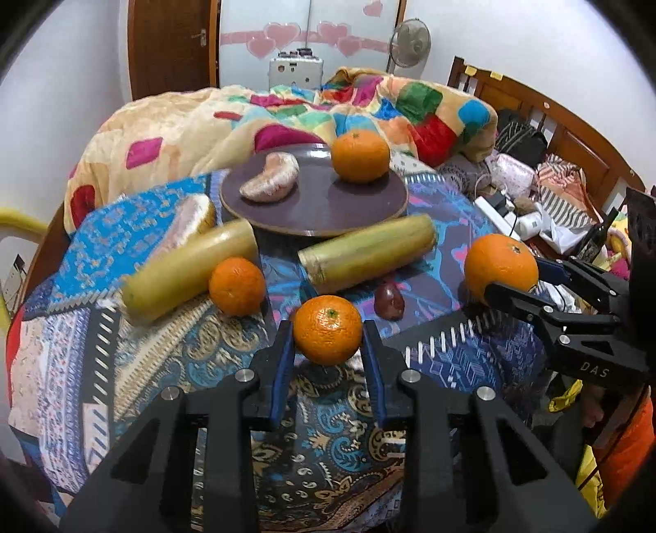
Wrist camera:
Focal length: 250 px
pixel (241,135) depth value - 41.7 centimetres
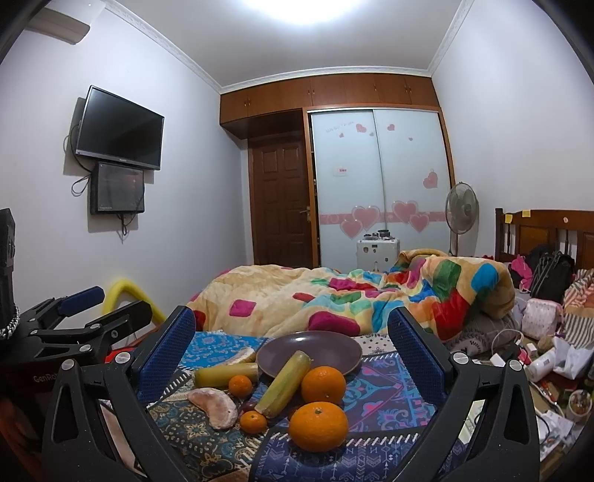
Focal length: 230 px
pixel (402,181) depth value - 200.0 centimetres
